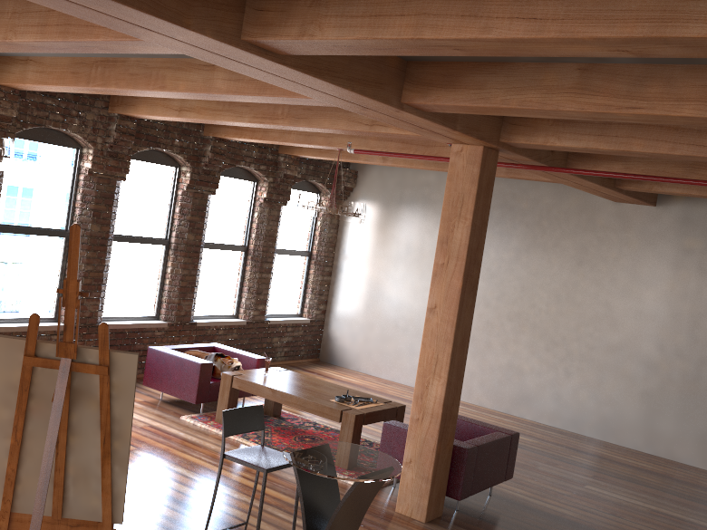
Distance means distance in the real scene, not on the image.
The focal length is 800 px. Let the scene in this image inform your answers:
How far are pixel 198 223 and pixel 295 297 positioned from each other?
8.60ft

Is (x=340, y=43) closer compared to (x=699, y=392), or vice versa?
(x=340, y=43)

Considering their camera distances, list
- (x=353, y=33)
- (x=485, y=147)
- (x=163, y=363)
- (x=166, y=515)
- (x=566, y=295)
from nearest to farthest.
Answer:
(x=353, y=33) → (x=166, y=515) → (x=485, y=147) → (x=163, y=363) → (x=566, y=295)

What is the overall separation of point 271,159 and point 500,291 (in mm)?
3741

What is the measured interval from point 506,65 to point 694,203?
6.15 metres

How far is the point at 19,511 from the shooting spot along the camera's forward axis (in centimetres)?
408

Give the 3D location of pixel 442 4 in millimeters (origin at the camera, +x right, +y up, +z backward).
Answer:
(362, 1060, -3233)

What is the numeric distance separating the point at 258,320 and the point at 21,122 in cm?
463

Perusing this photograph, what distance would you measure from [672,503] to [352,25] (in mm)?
6576

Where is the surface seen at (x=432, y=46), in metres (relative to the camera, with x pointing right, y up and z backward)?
(0.34, 0.93, -3.40)

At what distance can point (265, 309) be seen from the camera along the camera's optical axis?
11826mm

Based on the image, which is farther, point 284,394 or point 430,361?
point 284,394

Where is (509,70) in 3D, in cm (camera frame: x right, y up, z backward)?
(91, 114, -465)

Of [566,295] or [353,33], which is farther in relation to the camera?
[566,295]

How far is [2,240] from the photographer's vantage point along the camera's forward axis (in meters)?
8.53

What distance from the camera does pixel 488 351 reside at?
11.4 meters

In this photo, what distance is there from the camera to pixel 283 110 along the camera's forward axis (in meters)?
7.58

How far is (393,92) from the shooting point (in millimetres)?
5004

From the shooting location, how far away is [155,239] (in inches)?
401

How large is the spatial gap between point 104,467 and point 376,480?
4.84 ft

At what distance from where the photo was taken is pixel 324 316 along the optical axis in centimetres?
1302

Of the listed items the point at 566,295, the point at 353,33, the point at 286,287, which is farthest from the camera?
the point at 286,287

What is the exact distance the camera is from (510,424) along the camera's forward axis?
10528 mm
